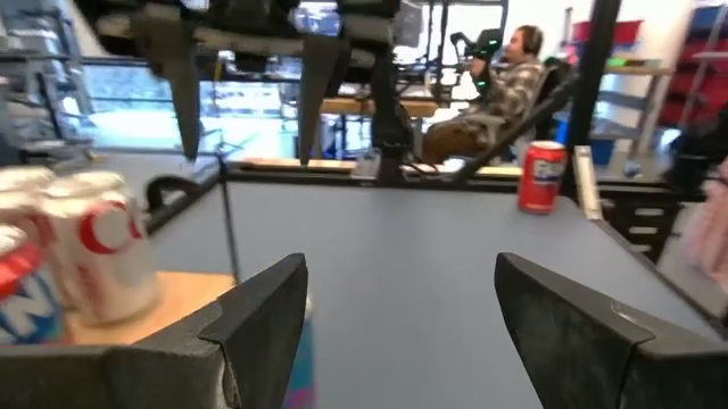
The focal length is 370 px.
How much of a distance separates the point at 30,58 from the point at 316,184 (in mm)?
3618

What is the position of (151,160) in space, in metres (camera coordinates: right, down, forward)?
(-1.991, -0.449, 3.382)

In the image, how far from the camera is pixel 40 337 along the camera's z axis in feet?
0.70

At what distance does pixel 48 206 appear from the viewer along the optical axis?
275mm

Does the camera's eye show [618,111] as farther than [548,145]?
Yes

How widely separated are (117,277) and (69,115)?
438.2cm

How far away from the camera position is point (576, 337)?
7.1 cm

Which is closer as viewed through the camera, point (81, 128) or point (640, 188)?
point (640, 188)

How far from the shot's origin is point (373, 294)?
45.5cm

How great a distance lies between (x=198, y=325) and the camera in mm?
65

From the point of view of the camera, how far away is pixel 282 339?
84mm

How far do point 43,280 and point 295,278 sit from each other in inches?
8.37

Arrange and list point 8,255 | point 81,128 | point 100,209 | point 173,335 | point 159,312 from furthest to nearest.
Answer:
1. point 81,128
2. point 159,312
3. point 100,209
4. point 8,255
5. point 173,335

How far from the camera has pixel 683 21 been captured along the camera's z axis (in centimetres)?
413.9

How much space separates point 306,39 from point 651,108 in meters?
5.04

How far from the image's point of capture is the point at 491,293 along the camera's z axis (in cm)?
46.1

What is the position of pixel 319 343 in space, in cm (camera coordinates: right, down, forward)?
(-4.9, 13.8, 37.7)

